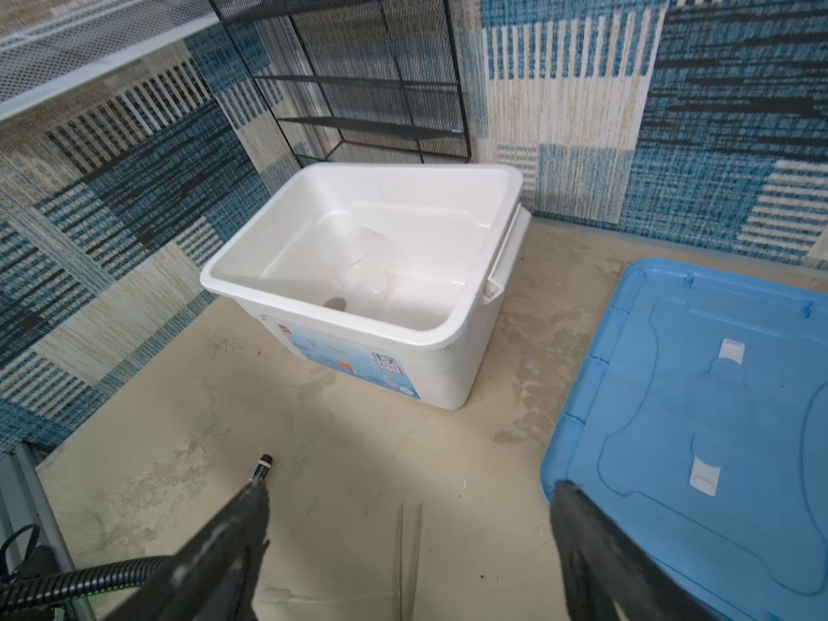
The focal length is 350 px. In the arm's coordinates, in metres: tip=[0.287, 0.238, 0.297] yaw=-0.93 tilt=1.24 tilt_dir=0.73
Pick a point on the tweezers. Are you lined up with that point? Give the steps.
Tweezers: pixel (400, 564)
Going straight down, the gripper lands at: (487, 610)
Gap right in the picture ≈ -0.077 m
Gap up in the picture ≈ 0.034 m
Picture right, in the arm's axes = (cos(yaw), sin(yaw)) = (cos(-0.93), sin(-0.93)) = (0.598, -0.802)
Picture up, in the arm's axes = (-sin(yaw), cos(yaw)) = (0.802, 0.598)
Move = gap right * picture right + gap up * picture up = -0.077 * (0.598, -0.802) + 0.034 * (0.802, 0.598) = (-0.019, 0.082) m
Target = tip + move = (0.287, 0.238) + (-0.019, 0.082) = (0.268, 0.320) m
Length of the move = sqrt((-0.019)^2 + 0.082^2) = 0.084 m
Lined up (within 0.02 m)? 0.084 >= 0.02, so no
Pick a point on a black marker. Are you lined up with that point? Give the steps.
Black marker: pixel (263, 466)
Going straight down, the gripper lands at: (487, 610)
Gap right in the picture ≈ -0.242 m
Gap up in the picture ≈ 0.129 m
Picture right, in the arm's axes = (cos(yaw), sin(yaw)) = (cos(-0.93), sin(-0.93)) = (0.598, -0.802)
Picture up, in the arm's axes = (-sin(yaw), cos(yaw)) = (0.802, 0.598)
Move = gap right * picture right + gap up * picture up = -0.242 * (0.598, -0.802) + 0.129 * (0.802, 0.598) = (-0.041, 0.271) m
Target = tip + move = (0.287, 0.238) + (-0.041, 0.271) = (0.246, 0.509) m
Length of the move = sqrt((-0.041)^2 + 0.271^2) = 0.274 m
Lined up (within 0.02 m)? 0.274 >= 0.02, so no
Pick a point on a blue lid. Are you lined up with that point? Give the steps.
Blue lid: pixel (725, 430)
Going straight down, the gripper lands at: (487, 610)
Gap right in the picture ≈ 0.240 m
Gap up in the picture ≈ 0.116 m
Picture right, in the arm's axes = (cos(yaw), sin(yaw)) = (cos(-0.93), sin(-0.93)) = (0.598, -0.802)
Picture up, in the arm's axes = (-sin(yaw), cos(yaw)) = (0.802, 0.598)
Move = gap right * picture right + gap up * picture up = 0.240 * (0.598, -0.802) + 0.116 * (0.802, 0.598) = (0.237, -0.123) m
Target = tip + move = (0.287, 0.238) + (0.237, -0.123) = (0.524, 0.115) m
Length of the move = sqrt(0.237^2 + (-0.123)^2) = 0.267 m
Lined up (within 0.02 m)? 0.267 >= 0.02, so no
